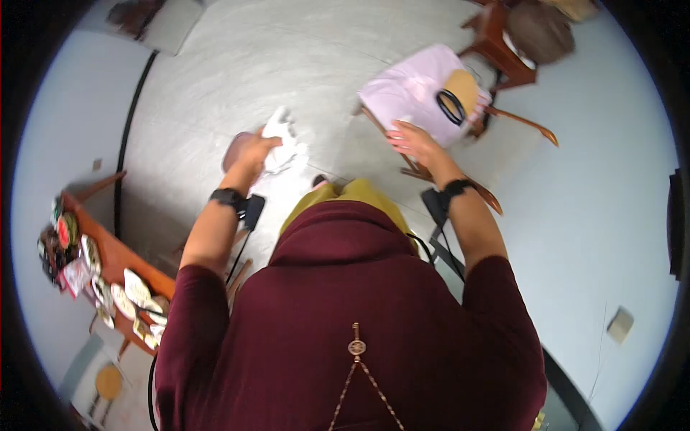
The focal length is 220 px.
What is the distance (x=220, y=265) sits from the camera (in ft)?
1.02

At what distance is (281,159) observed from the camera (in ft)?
1.55

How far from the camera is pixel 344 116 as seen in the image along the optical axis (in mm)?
1165

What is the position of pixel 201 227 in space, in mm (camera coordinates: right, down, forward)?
(-244, 5, 306)

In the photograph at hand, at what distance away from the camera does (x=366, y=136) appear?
47.63 inches

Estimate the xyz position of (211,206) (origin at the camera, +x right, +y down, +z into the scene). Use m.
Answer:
(-0.240, -0.032, 0.331)

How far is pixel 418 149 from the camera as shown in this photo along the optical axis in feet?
1.48

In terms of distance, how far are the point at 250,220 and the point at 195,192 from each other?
127.4 cm

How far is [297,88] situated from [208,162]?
2.423 ft

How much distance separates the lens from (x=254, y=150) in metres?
0.41

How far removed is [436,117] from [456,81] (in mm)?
184

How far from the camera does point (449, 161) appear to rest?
0.40 m

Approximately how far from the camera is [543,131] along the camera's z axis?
54.0 centimetres

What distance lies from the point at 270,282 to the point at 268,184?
1.11 meters

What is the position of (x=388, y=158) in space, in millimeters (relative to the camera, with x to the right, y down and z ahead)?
(240, -399, 1281)

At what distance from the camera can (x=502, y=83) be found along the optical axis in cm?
96.4
